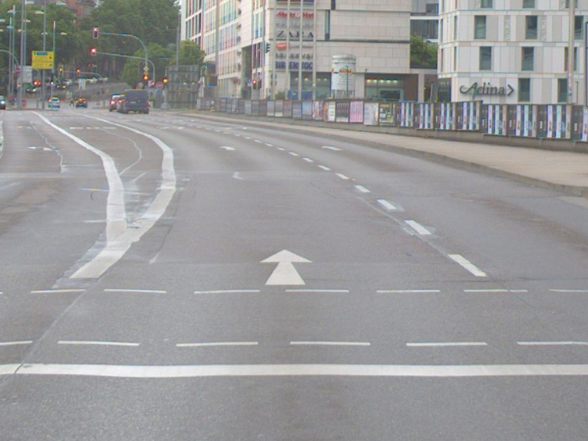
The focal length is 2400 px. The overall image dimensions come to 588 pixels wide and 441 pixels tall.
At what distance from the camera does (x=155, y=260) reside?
74.0 ft

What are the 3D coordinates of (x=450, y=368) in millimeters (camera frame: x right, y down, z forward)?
(877, 822, 13434)

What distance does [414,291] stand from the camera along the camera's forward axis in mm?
18827

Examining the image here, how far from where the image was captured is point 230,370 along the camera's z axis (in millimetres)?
13357

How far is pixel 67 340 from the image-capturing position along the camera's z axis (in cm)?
1482

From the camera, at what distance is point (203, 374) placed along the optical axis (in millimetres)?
13253

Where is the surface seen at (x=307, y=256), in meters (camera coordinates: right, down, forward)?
(0.13, 0.34, 23.18)

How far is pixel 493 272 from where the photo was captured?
815 inches

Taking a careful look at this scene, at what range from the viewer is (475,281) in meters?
19.5

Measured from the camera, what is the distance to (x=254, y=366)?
13.6 meters

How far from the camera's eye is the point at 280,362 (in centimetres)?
1373

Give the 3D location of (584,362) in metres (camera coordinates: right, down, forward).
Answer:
(1.68, 0.82, 13.90)
